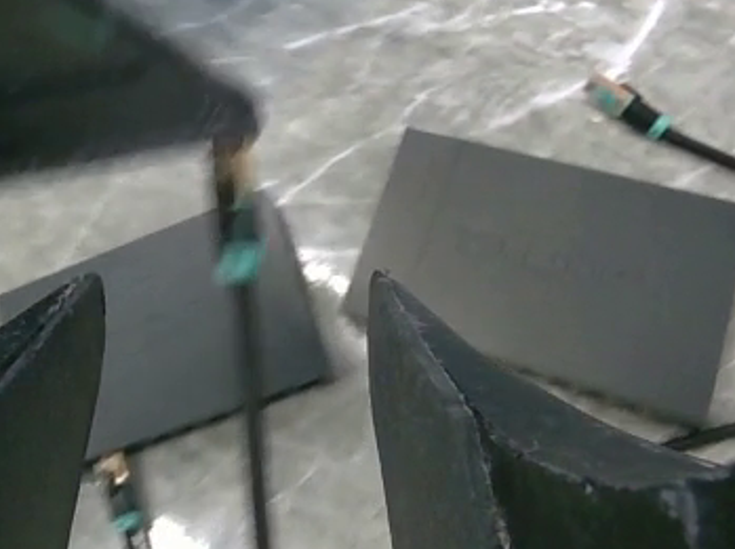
Which sits closer to the camera, the spot at pixel (363,278) or the spot at pixel (468,15), in this frame?
=> The spot at pixel (363,278)
Tell me how far into the scene the spot at pixel (466,259) sits, measured from the camera.
=> Approx. 0.391 m
Using depth, how far is the spot at pixel (346,72) from the spot at pixel (468,15)?
=> Approx. 0.074 m
What is the depth value of the spot at pixel (346,438)?
=> Approx. 0.399 m
I'd like the distance from the camera to the spot at pixel (346,72).
=> Approx. 0.459 m
What's the camera depth reading for the spot at pixel (586,163)?
=> Approx. 0.423 m
